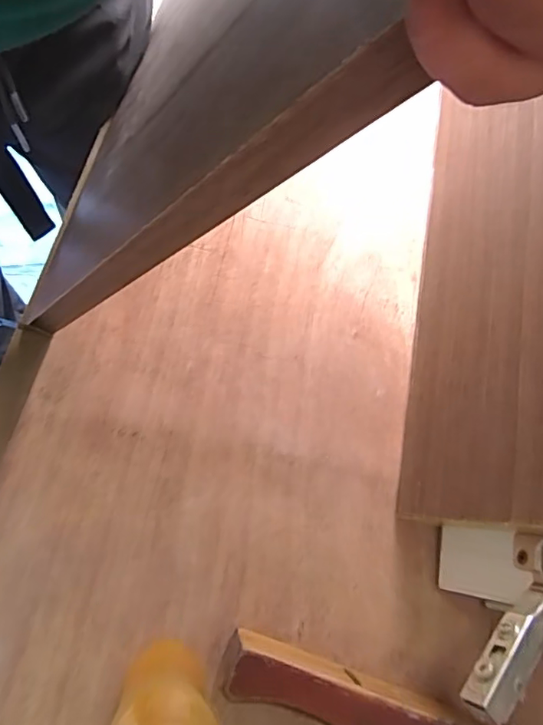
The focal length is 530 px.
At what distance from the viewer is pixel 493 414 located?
1.177 feet

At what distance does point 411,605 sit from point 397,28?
15.02 inches

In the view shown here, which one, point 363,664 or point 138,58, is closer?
point 363,664

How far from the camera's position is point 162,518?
1.279 feet

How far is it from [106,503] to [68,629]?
0.261 ft

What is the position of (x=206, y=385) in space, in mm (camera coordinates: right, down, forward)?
(-53, 17, 424)

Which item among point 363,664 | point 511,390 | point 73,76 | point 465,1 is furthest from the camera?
point 73,76

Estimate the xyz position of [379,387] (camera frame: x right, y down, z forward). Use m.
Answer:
(0.088, 0.019, 0.447)

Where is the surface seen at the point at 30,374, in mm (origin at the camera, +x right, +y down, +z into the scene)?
(-186, 8, 400)

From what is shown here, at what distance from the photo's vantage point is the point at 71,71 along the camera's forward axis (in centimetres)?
42.1

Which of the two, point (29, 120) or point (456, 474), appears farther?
point (29, 120)

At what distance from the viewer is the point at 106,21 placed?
0.409m

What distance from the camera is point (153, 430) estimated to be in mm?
407

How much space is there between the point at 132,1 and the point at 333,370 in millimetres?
367

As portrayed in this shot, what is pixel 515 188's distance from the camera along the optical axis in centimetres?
40.4

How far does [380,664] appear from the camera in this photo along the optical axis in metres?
0.389

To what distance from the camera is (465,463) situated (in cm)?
36.9

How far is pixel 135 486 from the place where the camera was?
0.393 meters

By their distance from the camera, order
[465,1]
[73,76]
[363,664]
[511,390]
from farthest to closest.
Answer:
[73,76] → [363,664] → [511,390] → [465,1]

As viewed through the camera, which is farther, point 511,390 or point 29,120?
point 29,120

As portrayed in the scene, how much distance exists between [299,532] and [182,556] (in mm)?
86

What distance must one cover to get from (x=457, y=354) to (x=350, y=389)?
8.8cm

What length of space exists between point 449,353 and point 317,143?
28.7 cm
